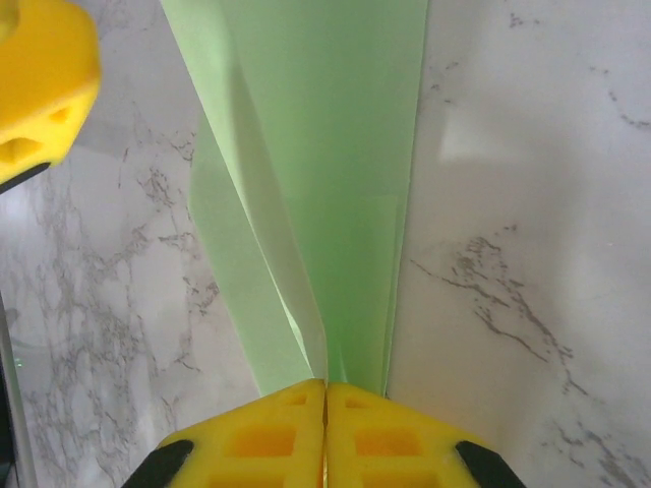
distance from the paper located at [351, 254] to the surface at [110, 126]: 19.3 centimeters
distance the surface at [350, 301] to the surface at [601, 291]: 5.2 centimeters
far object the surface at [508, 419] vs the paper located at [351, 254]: the paper located at [351, 254]
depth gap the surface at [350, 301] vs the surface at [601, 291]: 3.3 centimeters
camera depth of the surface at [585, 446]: 6.5 centimeters
